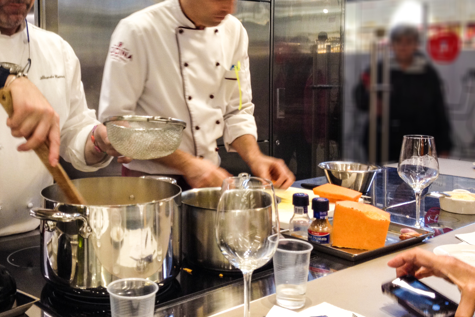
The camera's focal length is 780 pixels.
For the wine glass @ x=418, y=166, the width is 0.11 meters.
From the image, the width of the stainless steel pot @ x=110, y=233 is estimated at 0.27 meters.
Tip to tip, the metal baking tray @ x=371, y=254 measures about 0.34 meters.
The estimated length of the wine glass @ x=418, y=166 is 0.24 meters.
